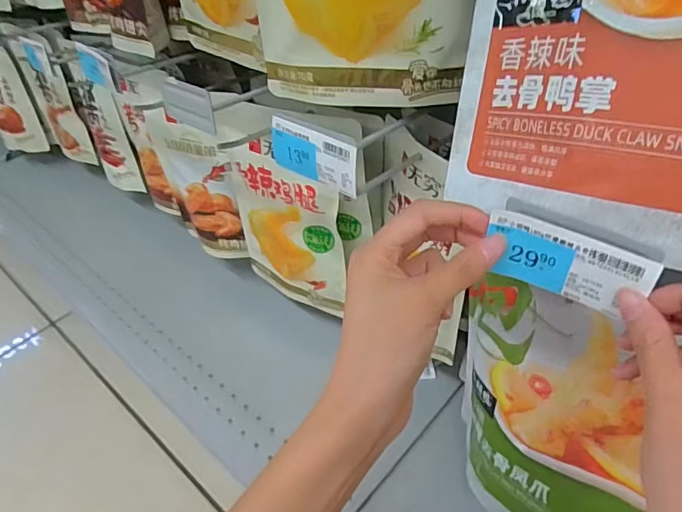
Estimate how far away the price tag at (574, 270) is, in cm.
25.1
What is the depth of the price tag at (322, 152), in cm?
35.9
